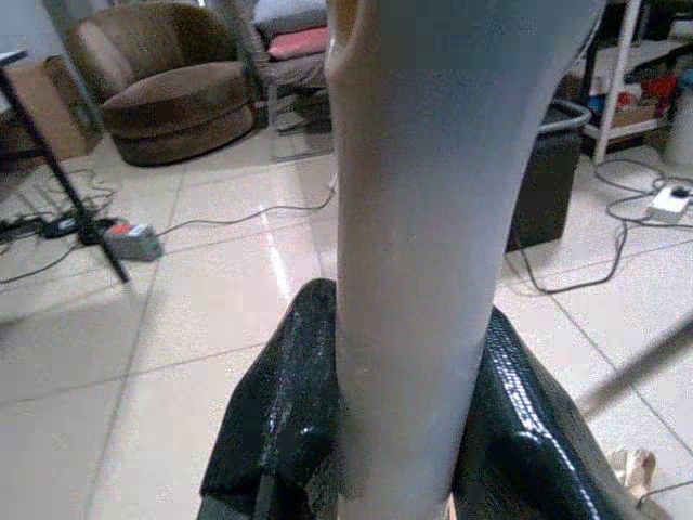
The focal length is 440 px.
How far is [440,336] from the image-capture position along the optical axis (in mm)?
56

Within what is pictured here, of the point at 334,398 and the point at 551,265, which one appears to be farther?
the point at 551,265

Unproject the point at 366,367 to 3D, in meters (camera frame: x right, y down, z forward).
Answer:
(0.002, 0.014, 0.060)

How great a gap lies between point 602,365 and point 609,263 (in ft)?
1.071

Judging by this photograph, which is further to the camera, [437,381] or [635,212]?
[635,212]

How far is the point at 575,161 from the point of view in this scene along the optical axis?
1.066 m

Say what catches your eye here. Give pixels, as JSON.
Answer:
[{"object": "brown armchair", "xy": [173, 80]}]

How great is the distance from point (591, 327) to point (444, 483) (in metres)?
1.011

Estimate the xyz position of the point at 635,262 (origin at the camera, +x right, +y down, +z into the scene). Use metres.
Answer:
(0.698, 0.001, 1.077)

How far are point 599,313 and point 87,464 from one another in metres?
1.111

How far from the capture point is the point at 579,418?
61mm

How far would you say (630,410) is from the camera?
31.50 inches

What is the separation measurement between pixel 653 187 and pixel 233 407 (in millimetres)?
1573

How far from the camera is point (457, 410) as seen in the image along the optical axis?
0.062 metres

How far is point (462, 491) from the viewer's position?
0.061 metres

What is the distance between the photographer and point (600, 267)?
1084 millimetres

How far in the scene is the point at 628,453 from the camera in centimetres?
73.9
